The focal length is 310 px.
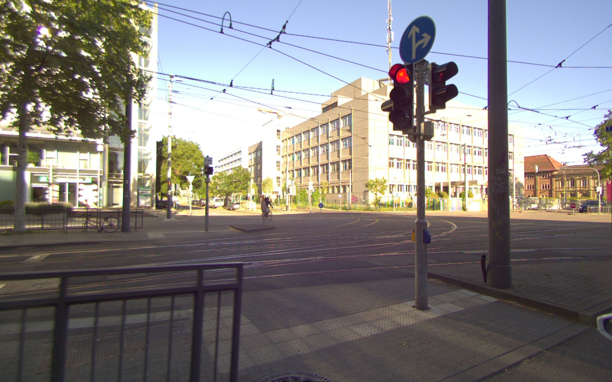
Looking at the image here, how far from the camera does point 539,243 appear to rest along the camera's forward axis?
33.9 feet

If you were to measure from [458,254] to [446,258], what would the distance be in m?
0.68

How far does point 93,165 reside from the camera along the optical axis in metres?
34.1

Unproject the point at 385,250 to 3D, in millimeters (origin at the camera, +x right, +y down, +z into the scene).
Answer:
(2177, 1550, 8852)

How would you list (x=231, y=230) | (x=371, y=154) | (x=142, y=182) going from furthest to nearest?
1. (x=371, y=154)
2. (x=142, y=182)
3. (x=231, y=230)

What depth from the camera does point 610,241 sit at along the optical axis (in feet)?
35.2

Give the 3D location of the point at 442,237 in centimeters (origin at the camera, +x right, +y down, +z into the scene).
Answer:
(507, 161, 1183)

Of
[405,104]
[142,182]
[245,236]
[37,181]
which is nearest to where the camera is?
[405,104]

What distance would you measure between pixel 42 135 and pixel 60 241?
2829 centimetres

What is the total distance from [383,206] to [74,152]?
4021 cm

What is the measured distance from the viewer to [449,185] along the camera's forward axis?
74.4 m

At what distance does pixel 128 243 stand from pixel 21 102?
6910 mm

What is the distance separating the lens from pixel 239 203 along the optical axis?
54.5m

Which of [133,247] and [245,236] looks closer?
[133,247]

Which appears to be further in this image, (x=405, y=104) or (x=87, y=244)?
(x=87, y=244)

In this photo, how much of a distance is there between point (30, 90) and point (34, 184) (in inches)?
1058

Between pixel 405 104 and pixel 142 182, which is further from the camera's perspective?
pixel 142 182

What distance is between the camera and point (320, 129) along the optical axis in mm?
76716

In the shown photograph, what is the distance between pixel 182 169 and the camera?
44.4 metres

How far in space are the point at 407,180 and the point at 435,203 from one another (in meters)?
18.6

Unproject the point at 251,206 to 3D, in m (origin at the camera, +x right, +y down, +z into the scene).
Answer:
(-9.08, 2.04, 49.98)

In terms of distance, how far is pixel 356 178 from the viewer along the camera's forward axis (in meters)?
63.8

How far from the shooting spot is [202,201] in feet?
253
